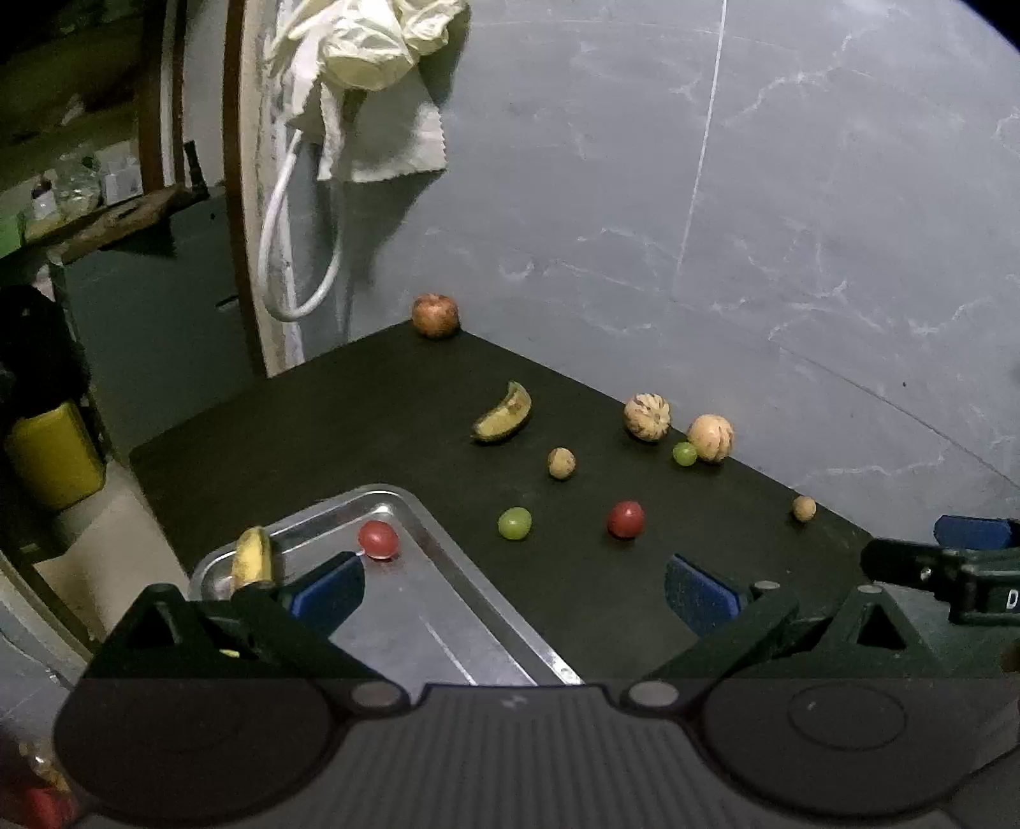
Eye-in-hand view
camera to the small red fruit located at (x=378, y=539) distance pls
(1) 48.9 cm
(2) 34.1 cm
(2) 34.1 cm
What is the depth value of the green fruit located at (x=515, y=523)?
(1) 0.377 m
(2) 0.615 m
(1) 0.377 m
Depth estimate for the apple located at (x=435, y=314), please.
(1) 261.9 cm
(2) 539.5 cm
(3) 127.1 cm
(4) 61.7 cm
(4) 61.7 cm
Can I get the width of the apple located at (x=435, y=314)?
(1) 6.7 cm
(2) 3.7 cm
(1) 6.7 cm
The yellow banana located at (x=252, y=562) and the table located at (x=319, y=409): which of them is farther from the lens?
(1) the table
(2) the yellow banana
(1) the table
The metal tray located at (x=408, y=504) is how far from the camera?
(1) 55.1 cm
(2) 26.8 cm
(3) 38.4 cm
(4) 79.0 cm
(3) 38.4 cm
